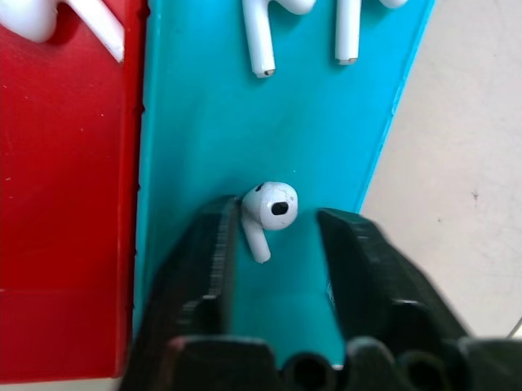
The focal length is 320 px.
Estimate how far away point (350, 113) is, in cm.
10.1
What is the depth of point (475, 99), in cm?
11.3
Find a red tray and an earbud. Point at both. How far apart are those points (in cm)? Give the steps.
Red tray: at (71, 110), depth ≈ 8.4 cm
Earbud: at (269, 207), depth ≈ 9.0 cm
Gap across the image ≈ 5.8 cm
Depth gap = 9.0 − 8.4 = 0.6 cm
Distance = √(gap across the image² + depth gap²) = √(5.8² + 0.6²) = 5.8 cm
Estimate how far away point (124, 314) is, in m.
0.086
